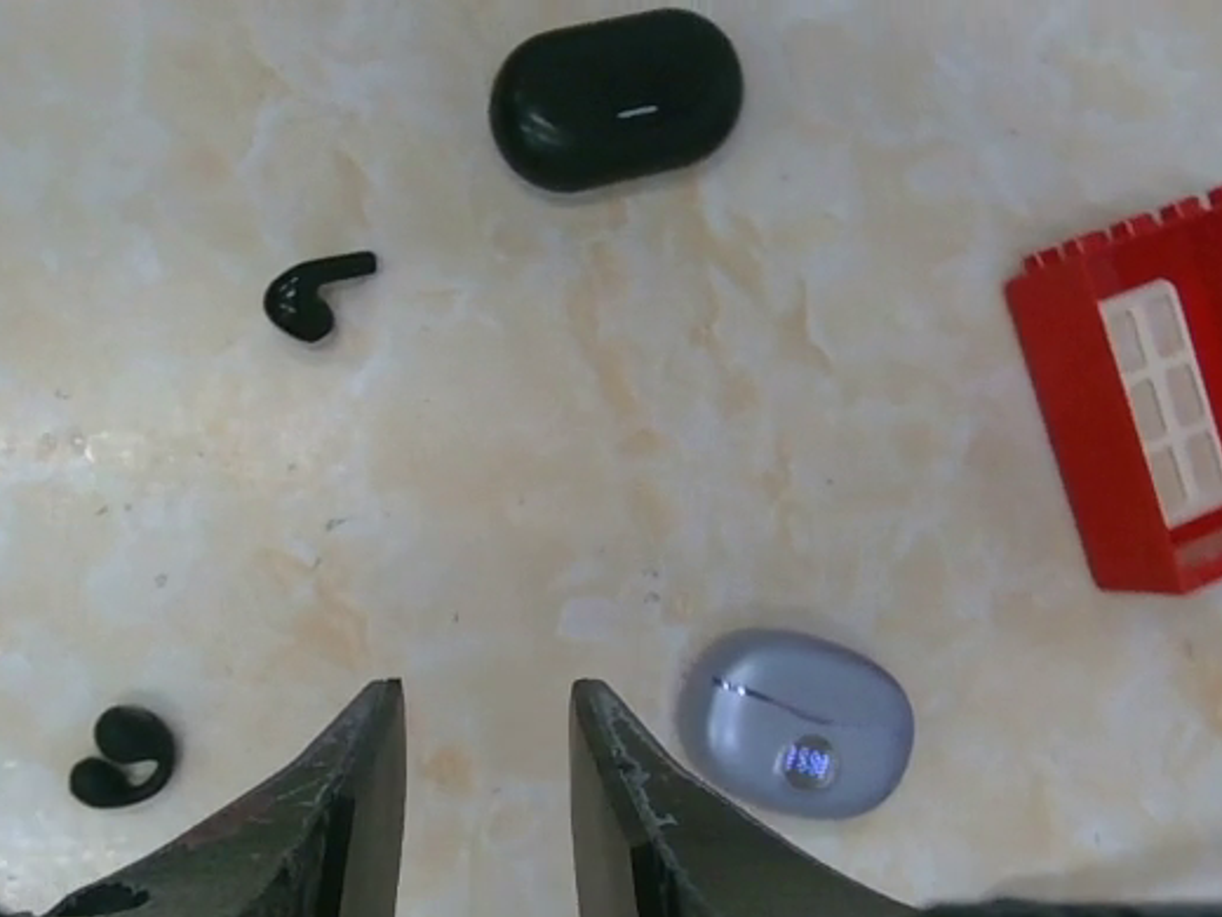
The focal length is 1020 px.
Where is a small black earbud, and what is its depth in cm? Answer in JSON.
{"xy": [297, 309], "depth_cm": 25.8}
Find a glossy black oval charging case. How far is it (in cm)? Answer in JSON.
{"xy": [614, 109], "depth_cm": 25.2}
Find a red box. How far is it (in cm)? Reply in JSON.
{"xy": [1162, 304], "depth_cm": 30.2}
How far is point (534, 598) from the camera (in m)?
0.28
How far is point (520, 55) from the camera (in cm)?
25.3
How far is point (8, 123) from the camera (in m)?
0.25
